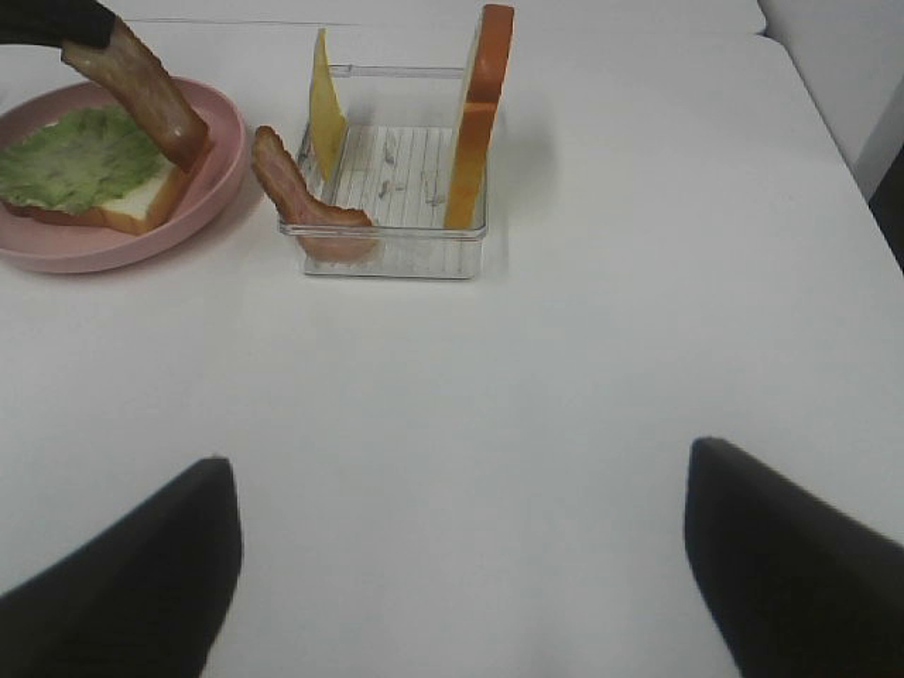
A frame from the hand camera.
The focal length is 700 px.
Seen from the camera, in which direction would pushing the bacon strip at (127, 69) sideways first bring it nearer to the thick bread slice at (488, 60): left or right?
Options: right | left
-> right
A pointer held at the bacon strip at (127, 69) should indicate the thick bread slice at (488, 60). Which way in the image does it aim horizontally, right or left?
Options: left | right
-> right
